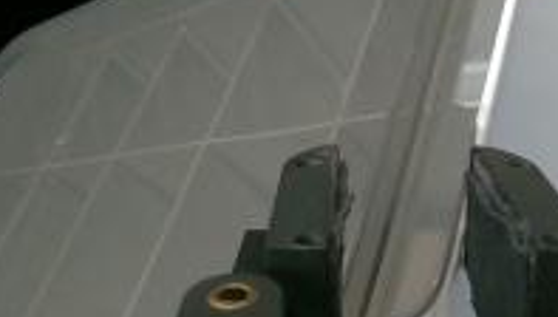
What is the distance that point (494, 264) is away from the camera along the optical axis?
3.07 inches

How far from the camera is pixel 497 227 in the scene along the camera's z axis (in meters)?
0.077

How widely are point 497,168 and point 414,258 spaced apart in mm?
18

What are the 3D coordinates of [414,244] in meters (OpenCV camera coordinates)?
(0.020, 0.013, 0.089)

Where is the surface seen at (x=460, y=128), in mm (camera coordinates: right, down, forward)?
(30, -5, 98)

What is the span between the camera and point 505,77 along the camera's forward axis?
107mm

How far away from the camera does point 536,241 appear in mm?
68

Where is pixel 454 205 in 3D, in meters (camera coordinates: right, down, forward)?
(0.027, 0.007, 0.090)

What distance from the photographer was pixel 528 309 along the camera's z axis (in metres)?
0.069

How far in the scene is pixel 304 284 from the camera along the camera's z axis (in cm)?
7.5

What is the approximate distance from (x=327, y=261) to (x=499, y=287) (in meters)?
0.023

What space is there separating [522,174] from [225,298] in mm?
45

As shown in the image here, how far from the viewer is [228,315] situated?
6.8cm

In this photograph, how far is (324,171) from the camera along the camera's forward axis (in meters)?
0.095

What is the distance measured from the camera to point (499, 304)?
7.7 centimetres
